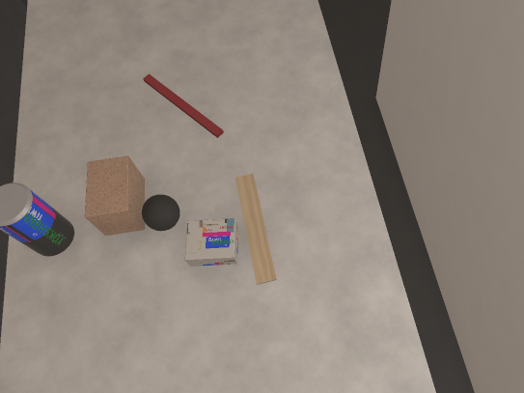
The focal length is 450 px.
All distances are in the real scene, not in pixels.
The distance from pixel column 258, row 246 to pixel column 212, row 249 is 70 mm.
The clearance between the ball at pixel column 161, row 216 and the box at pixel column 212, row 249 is 18 mm.
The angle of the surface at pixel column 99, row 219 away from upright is 1°.
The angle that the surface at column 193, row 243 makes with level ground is 0°.
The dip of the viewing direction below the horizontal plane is 61°.
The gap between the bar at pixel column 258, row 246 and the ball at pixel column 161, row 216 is 95 mm.
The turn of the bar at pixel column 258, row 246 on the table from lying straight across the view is 79°.
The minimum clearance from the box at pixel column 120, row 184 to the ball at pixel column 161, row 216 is 7 mm.
